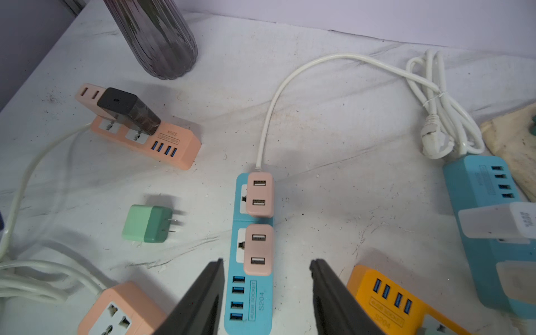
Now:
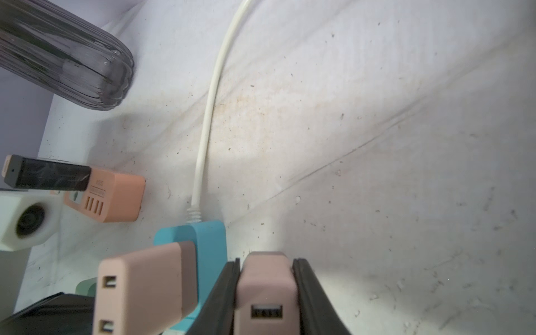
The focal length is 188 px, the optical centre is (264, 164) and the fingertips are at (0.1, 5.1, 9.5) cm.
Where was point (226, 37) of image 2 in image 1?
[286, 78]
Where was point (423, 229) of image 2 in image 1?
[370, 196]
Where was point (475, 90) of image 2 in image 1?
[392, 148]
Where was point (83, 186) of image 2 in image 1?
[153, 131]
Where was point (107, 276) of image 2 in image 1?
[256, 180]
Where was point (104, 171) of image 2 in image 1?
[177, 126]
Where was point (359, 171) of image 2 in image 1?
[348, 168]
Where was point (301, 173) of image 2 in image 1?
[321, 163]
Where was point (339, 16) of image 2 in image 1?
[347, 97]
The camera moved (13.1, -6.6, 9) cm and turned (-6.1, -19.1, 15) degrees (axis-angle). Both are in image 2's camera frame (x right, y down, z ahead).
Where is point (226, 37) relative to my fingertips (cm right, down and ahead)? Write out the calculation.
In image 1: (286, 78)
Lens distortion: small
With the camera's turn undone = (286, 78) rotated by (6.1, 19.1, -15) degrees = (327, 32)
Shift in x = 327 - 226 = 101 px
Pixels from centre = 327 - 264 = 63 px
Depth = (focal length · move right - pixels from centre · move ahead) / shift = (188 · 13.1 - 63 · 9) / 101 = (2462.8 - 567) / 101 = 1895.8 / 101 = 18.8 cm
Right of the camera ≈ -3.8 cm
Down from the camera ≈ -11.8 cm
From the fingertips = (right, down, depth) - fingertips = (-3.8, -11.8, 18.8) - (0.1, 5.1, 9.5) = (-3.9, -16.9, 9.3) cm
Between the fingers? no
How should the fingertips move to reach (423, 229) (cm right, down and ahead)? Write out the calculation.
In image 1: (370, 196)
Lens distortion: small
With the camera's turn undone = (370, 196) rotated by (6.1, 19.1, -15) degrees = (479, 135)
Shift in y = 135 - 229 = -94 px
Pixels from centre = 135 - 164 = -29 px
Depth = (focal length · move down - pixels from centre · move ahead) / shift = (188 · (-6.6) - (-29) · 9) / (-94) = (-1240.8 - (-261)) / (-94) = -979.8 / (-94) = 10.4 cm
Right of the camera ≈ 8.8 cm
Down from the camera ≈ 3.4 cm
From the fingertips = (right, down, depth) - fingertips = (8.8, 3.4, 10.4) - (0.1, 5.1, 9.5) = (8.7, -1.7, 0.9) cm
Between the fingers? no
